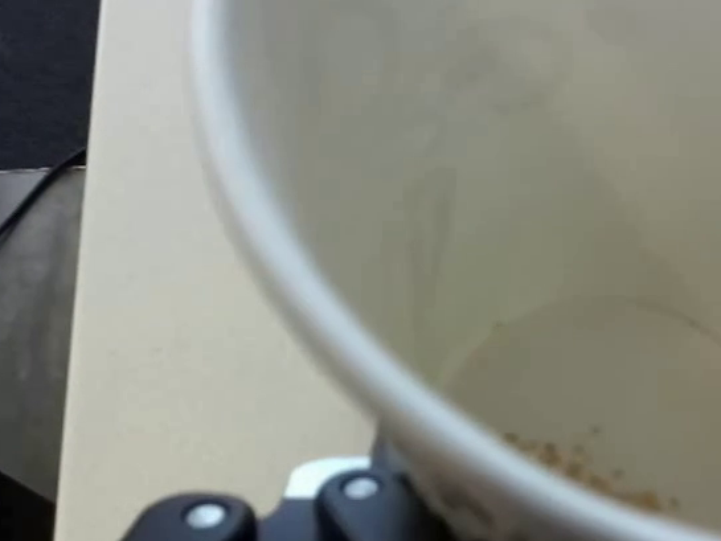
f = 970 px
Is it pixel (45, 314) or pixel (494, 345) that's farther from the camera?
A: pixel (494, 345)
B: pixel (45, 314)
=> B: pixel (45, 314)
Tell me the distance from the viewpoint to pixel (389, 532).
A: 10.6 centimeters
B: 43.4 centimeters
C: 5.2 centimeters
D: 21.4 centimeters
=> A: 10.6 centimeters
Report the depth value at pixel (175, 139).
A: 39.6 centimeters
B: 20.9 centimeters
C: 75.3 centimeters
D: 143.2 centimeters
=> B: 20.9 centimeters
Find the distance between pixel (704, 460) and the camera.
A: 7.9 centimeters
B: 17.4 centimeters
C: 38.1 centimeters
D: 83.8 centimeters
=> B: 17.4 centimeters
